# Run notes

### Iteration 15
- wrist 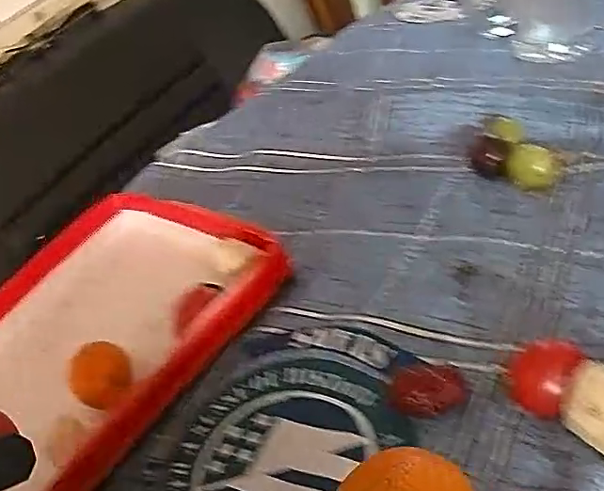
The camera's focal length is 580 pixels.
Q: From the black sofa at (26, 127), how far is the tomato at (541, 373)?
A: Approximately 111cm.
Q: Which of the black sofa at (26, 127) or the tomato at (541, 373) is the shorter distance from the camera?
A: It looks like the tomato is nearer.

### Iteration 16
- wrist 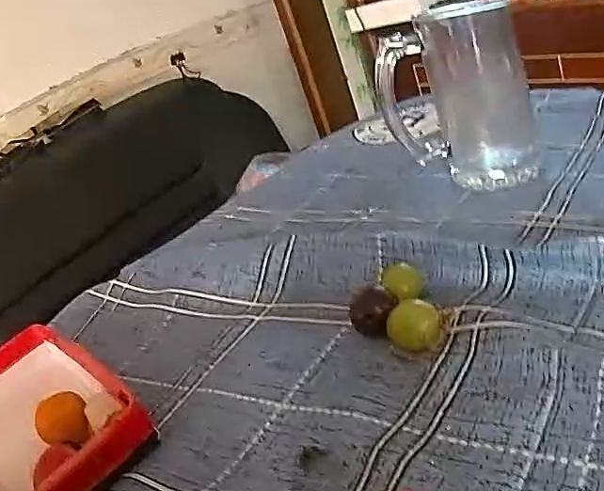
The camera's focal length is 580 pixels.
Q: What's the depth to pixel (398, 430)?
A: 24cm, roughly.
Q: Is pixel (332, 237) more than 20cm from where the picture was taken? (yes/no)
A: Yes.
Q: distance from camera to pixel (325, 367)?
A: 30cm.

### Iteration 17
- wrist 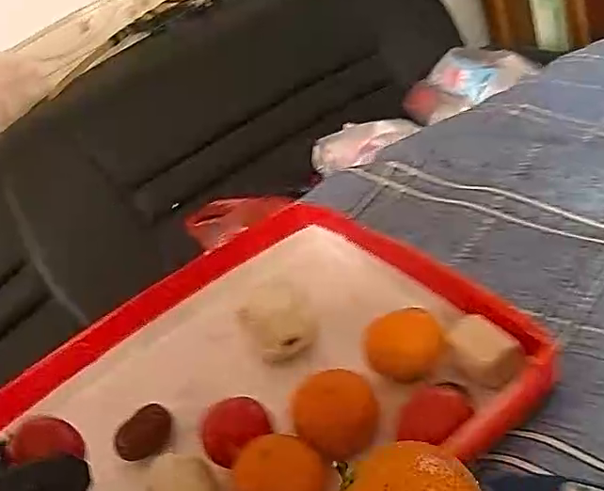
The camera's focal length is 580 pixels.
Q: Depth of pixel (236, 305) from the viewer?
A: Maybe 33cm.
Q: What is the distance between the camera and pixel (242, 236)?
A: 35cm or so.
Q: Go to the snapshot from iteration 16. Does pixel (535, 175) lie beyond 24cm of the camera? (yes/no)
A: Yes.
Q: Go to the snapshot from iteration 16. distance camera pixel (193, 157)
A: I'd say 134cm.
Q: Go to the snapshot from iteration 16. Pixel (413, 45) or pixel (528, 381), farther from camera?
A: Pixel (413, 45), by depth.
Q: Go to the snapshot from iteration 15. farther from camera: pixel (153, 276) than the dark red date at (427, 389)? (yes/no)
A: Yes.
